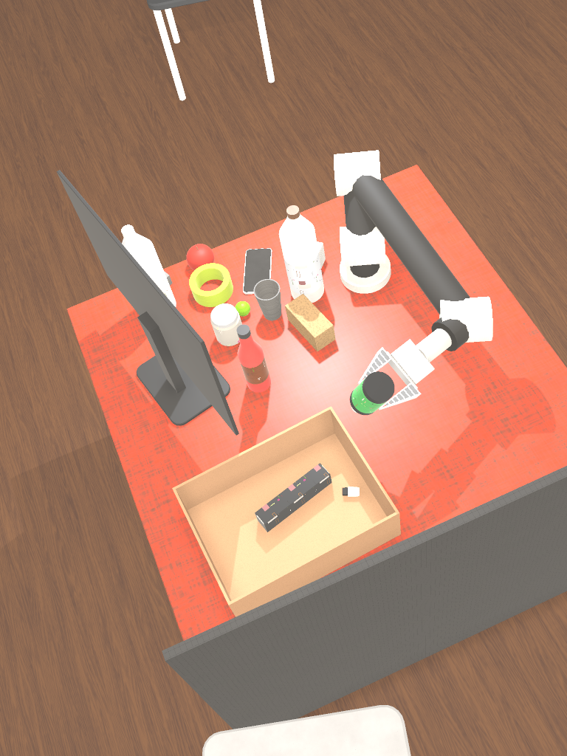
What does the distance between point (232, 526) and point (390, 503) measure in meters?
0.379

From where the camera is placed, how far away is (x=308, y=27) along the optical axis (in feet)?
12.575

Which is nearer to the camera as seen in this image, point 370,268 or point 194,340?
point 194,340

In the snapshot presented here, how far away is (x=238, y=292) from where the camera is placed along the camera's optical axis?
2.356 m

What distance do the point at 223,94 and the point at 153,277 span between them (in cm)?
174.8

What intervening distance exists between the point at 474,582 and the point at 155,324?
92.9 centimetres

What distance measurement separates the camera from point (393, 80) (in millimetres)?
3584

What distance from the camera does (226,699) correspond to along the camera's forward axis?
6.387 feet

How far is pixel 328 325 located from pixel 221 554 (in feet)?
2.029

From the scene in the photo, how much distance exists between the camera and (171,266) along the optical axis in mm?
2435

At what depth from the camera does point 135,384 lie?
2247mm

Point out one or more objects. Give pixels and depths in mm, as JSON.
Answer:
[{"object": "cup", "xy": [269, 298], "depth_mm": 2290}]

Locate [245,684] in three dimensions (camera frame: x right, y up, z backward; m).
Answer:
(-0.082, -0.664, -1.913)

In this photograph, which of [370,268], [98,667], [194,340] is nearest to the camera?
[194,340]

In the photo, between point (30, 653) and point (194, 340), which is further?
point (30, 653)

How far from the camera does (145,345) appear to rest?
230.6 cm

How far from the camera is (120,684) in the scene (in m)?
2.455

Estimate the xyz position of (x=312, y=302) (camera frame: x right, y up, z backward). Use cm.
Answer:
(7.6, 19.8, -230.4)
